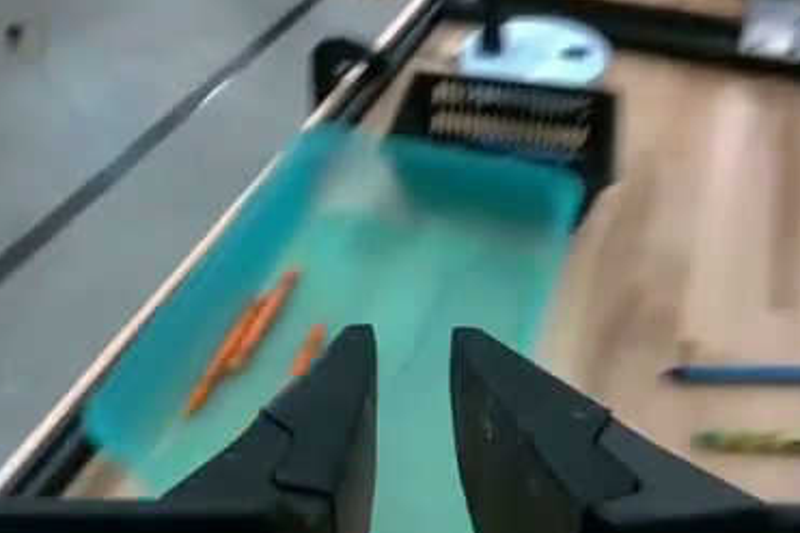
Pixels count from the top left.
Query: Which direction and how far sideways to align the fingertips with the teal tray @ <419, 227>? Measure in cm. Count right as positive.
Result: 4
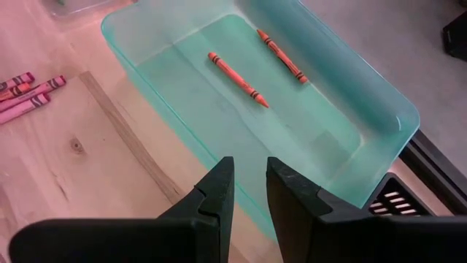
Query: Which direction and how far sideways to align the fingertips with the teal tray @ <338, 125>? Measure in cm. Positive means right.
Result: 12
